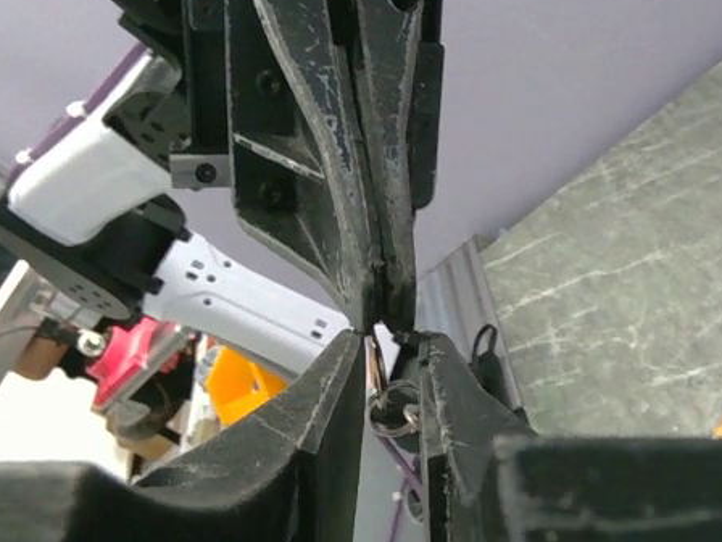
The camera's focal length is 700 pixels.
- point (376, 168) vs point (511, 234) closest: Point (376, 168)
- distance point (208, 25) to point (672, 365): 48.7 cm
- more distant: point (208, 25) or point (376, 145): Point (208, 25)
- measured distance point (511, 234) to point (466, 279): 7.6 cm
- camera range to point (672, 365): 54.9 cm
